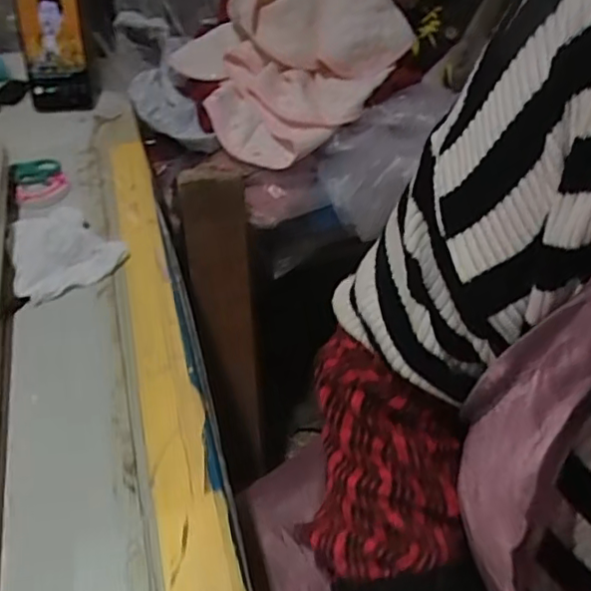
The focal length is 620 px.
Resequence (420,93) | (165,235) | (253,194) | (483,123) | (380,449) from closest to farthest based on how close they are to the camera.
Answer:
(483,123) → (380,449) → (165,235) → (253,194) → (420,93)

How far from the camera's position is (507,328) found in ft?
0.90

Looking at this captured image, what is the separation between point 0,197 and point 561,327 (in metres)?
0.58

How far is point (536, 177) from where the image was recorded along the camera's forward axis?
23.8cm

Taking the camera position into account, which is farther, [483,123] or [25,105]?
[25,105]

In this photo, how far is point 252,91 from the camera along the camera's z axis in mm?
857

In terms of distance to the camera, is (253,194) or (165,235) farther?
(253,194)

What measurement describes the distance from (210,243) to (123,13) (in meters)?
0.46

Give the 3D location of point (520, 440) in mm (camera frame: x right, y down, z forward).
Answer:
(94, 60, 264)

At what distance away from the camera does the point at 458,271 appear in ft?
0.89

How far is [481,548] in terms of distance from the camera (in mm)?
296

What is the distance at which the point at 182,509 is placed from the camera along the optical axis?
42.0 centimetres

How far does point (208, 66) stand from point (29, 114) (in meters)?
0.26

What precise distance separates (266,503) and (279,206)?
1.216 ft

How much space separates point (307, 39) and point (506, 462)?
28.99 inches

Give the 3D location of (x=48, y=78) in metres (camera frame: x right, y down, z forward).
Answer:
(-0.325, -0.286, 0.803)

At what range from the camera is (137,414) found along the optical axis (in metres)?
0.48

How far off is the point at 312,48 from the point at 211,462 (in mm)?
638

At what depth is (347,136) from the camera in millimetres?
841

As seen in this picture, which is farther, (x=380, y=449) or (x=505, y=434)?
(x=380, y=449)

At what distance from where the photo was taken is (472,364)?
0.31m

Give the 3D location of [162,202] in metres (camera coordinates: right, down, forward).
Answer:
(-0.173, -0.121, 0.802)

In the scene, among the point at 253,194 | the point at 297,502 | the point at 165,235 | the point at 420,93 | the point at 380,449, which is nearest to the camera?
the point at 380,449
